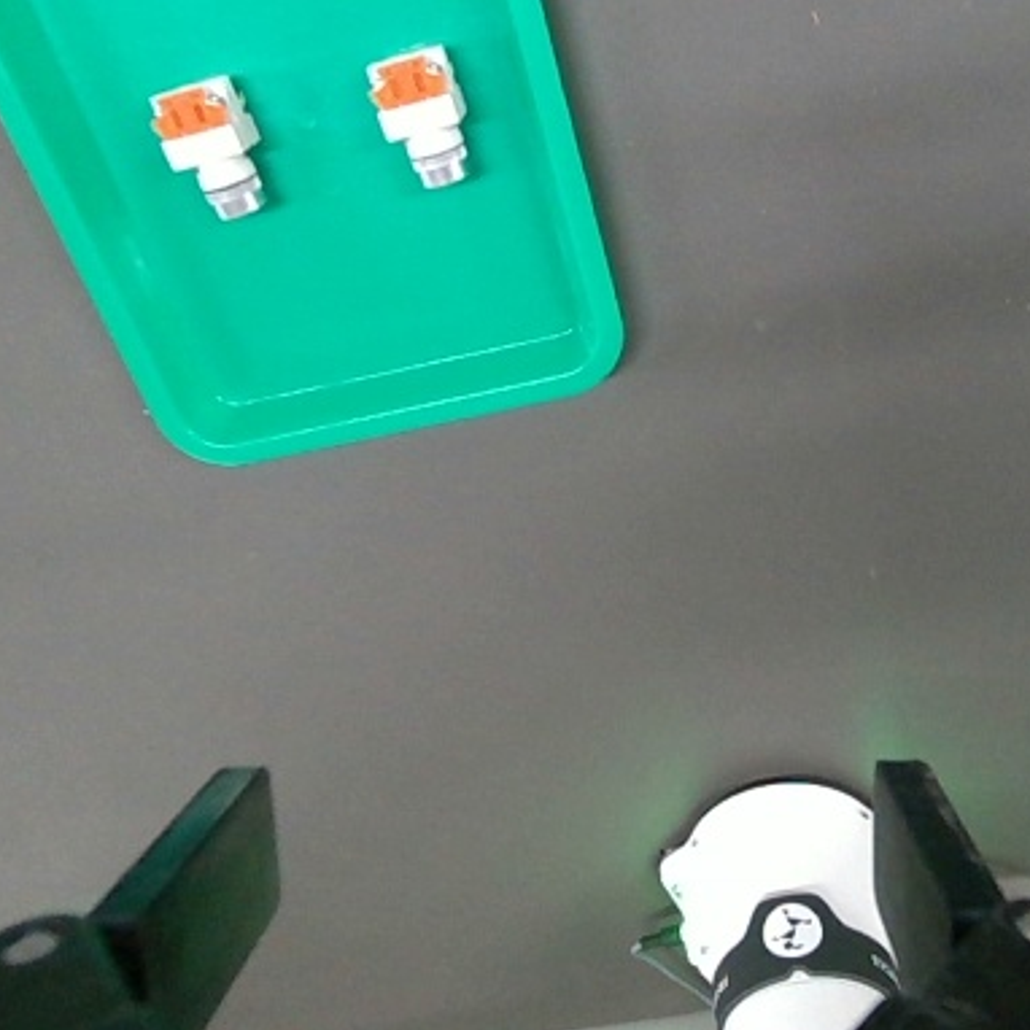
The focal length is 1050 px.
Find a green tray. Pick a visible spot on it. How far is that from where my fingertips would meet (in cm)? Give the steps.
Where the fingertips would meet: pixel (578, 835), depth ~ 16.4 cm
Green tray: pixel (316, 295), depth ~ 56.7 cm
Forward = object depth - fingertip depth = 56.7 - 16.4 = 40.3 cm
Right of the fingertips ~ -16.8 cm
Down from the fingertips ~ -14.1 cm
Distance = sqrt(forward**2 + right**2 + down**2) = sqrt(40.3**2 + (-16.8)**2 + (-14.1)**2) = 45.9 cm
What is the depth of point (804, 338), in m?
0.582
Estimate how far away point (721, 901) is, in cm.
70.0
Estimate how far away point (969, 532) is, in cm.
64.4
